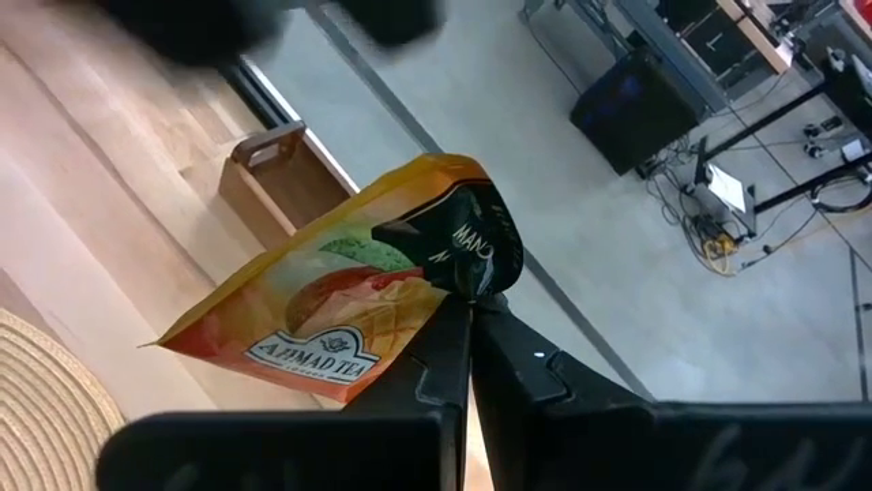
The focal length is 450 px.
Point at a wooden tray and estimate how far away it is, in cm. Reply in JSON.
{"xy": [286, 183], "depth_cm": 40.8}
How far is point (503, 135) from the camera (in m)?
2.115
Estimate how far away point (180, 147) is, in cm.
38.5
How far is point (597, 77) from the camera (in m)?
2.870
